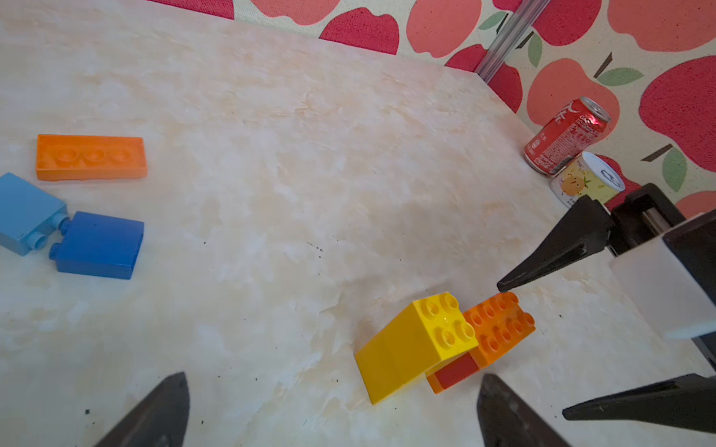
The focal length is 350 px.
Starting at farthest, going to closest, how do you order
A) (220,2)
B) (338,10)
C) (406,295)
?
(338,10) → (220,2) → (406,295)

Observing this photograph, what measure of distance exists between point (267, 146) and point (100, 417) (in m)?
0.236

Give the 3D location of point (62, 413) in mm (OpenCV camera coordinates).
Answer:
(-142, 85, 164)

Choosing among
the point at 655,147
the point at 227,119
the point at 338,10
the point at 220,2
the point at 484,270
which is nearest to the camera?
the point at 227,119

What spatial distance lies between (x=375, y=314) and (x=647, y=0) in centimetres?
74.5

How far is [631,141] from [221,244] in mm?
747

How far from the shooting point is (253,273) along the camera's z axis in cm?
25.2

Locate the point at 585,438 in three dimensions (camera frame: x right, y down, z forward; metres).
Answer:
(0.183, 0.162, 0.312)

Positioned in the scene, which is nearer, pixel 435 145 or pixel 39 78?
pixel 39 78

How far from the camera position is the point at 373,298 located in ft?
0.956

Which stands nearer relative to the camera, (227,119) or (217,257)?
(217,257)

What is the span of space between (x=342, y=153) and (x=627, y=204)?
25.3 cm

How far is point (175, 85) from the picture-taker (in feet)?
1.071

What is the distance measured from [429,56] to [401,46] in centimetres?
9.1

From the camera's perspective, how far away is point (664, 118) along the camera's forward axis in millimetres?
625

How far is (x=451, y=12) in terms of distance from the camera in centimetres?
68.9

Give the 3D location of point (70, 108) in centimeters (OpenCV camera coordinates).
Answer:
(-23.2, -8.8, 25.7)

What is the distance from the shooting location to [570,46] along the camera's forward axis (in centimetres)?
72.4

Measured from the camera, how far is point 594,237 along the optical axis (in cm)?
21.1

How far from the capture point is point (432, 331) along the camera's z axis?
0.197 metres

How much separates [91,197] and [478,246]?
365 mm

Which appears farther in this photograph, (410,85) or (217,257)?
(410,85)

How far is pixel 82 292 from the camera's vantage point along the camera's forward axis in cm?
19.4
